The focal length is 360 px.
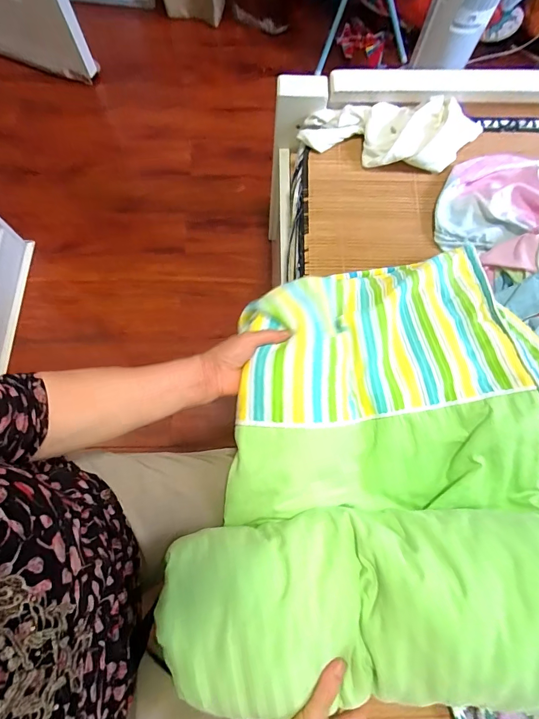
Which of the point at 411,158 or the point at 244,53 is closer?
the point at 411,158

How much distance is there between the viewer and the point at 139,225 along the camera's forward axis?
1.069 meters

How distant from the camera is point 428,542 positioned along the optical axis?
0.363m

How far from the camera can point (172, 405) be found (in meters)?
0.432

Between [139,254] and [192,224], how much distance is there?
0.597 feet

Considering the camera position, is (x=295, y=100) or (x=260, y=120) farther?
(x=260, y=120)

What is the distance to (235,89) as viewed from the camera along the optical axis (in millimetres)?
1186

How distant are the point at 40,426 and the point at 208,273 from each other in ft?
2.640

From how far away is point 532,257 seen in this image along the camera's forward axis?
1.991 ft

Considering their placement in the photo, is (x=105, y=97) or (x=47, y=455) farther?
(x=105, y=97)

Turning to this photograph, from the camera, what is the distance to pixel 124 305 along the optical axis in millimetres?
1064

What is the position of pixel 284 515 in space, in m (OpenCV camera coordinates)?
(0.017, 0.184, 0.425)

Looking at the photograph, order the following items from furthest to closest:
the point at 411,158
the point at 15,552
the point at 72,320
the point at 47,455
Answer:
the point at 72,320 → the point at 411,158 → the point at 47,455 → the point at 15,552

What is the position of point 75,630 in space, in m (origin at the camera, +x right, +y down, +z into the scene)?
(-0.135, 0.189, 0.247)

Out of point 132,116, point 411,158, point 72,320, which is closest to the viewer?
point 411,158

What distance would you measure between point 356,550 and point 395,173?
0.646 m

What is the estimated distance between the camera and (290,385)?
44.4 cm

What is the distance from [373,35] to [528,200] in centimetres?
96.6

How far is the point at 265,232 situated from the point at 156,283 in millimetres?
359

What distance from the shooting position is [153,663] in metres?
0.430

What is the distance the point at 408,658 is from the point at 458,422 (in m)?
0.269

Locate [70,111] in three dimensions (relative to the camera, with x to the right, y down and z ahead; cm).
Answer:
(-60.3, -75.0, 110.1)

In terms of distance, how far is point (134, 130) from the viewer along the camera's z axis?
3.878 feet
